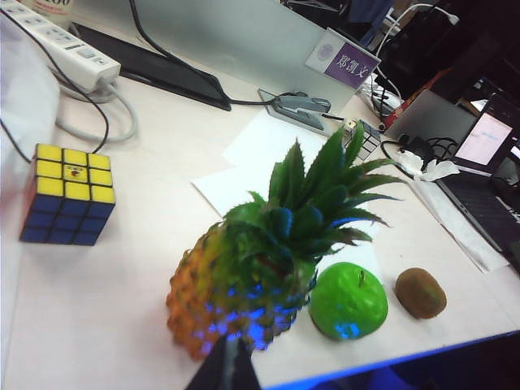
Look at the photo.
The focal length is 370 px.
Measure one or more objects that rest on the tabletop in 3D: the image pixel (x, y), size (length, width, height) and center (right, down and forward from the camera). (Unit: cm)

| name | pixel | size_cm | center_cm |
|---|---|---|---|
| rubik's cube | [71, 195] | [5.6, 5.6, 6.0] | [-16.2, 0.4, 31.3] |

